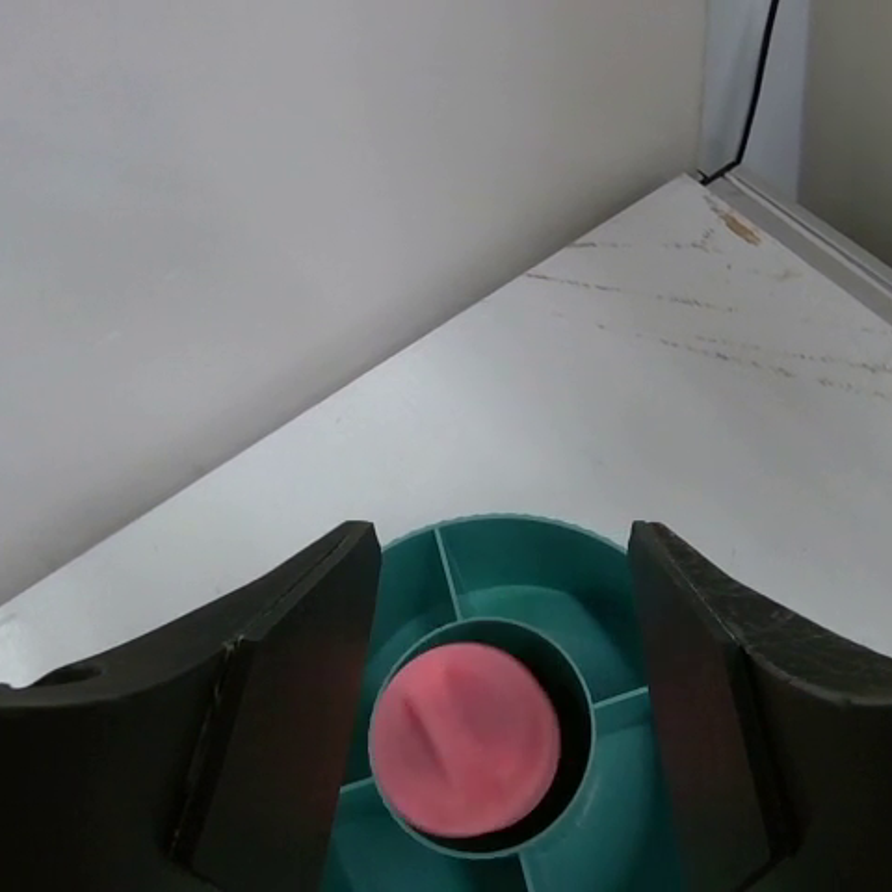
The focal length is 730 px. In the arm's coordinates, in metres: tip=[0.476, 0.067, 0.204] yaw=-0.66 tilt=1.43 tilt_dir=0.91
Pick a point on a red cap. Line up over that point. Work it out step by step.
Red cap: at (463, 742)
Spot straight below the gripper: (517, 634)
Error right in the picture ≈ -0.011 m
Error up in the picture ≈ -0.035 m
Picture right, in the arm's axes = (cos(yaw), sin(yaw)) = (cos(-0.66), sin(-0.66)) = (0.790, -0.613)
Picture up, in the arm's axes = (-sin(yaw), cos(yaw)) = (0.613, 0.790)
Move = error right * picture right + error up * picture up = -0.011 * (0.790, -0.613) + (-0.035) * (0.613, 0.790) = (-0.030, -0.021) m
Goal = tip + move = (0.476, 0.067) + (-0.030, -0.021) = (0.446, 0.046) m
Distance to move = sqrt((-0.030)^2 + (-0.021)^2) = 0.037 m
Lined up already (within 0.02 m)? 0.037 >= 0.02, so no
